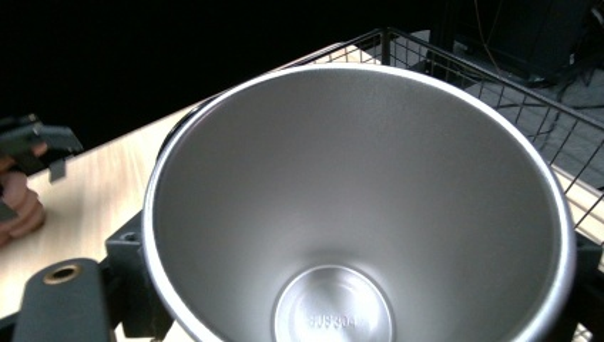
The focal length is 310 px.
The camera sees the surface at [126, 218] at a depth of 14.6 inches.
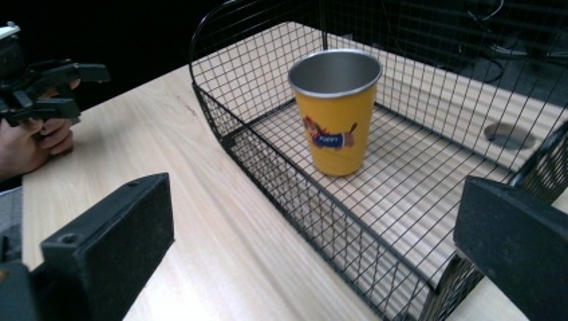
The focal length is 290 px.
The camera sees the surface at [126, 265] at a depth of 2.7 inches.
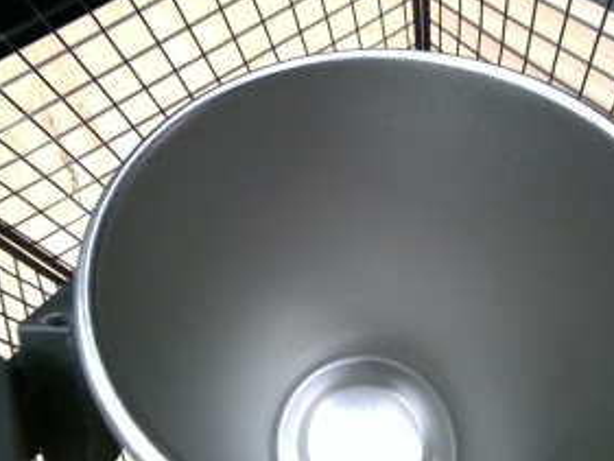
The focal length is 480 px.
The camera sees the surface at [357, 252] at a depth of 4.3 inches.
